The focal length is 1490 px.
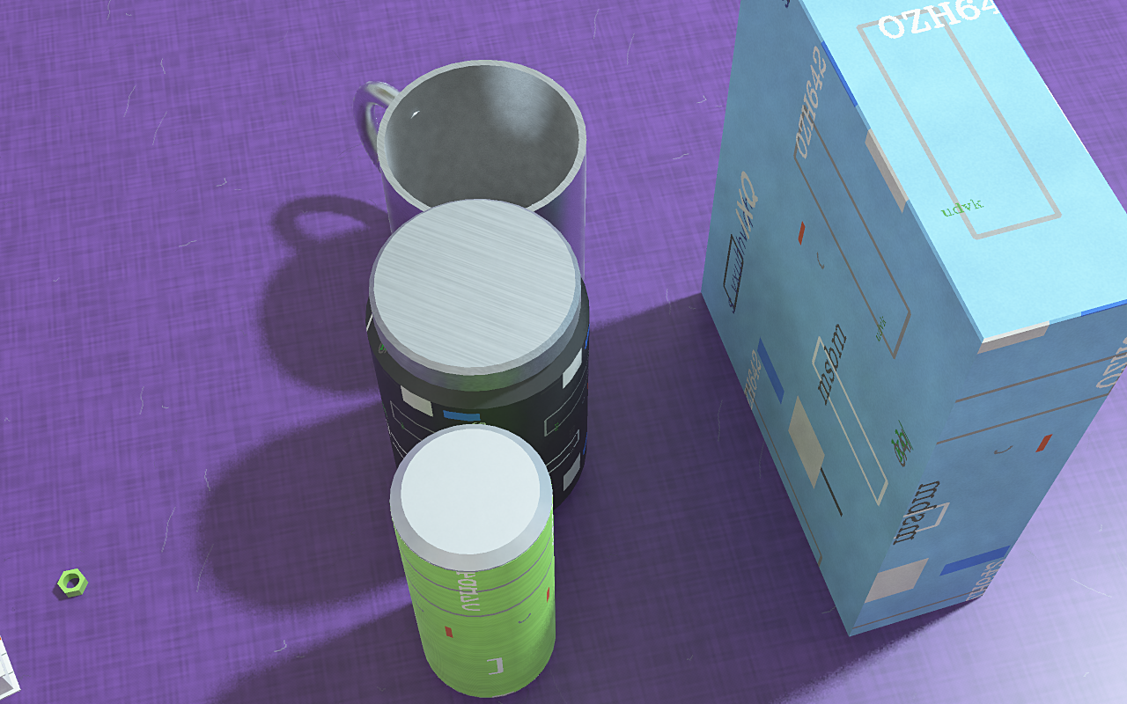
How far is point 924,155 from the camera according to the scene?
1.432ft

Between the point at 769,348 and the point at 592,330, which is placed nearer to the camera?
the point at 769,348

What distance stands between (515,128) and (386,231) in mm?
86

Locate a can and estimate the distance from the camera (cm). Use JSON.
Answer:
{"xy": [478, 556], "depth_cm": 47.1}

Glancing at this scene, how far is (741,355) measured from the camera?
642 millimetres

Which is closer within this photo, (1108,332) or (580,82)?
(1108,332)

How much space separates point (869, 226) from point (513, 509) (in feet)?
0.47

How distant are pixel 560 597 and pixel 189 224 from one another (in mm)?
256

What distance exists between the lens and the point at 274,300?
0.68 m

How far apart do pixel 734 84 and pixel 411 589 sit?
0.719ft

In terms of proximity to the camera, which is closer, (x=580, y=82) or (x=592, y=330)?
(x=592, y=330)

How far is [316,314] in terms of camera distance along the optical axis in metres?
0.68

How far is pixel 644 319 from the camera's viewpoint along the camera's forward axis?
0.68 meters

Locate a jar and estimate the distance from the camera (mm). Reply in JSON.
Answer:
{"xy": [482, 332], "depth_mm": 517}

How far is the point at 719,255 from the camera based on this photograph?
63.5 cm

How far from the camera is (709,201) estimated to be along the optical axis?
0.71 metres

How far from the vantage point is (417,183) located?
667 millimetres

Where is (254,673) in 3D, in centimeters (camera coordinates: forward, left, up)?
(59.0, 12.2, -12.7)

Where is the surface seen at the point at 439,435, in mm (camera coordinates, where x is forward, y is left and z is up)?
(494, 41, -28)
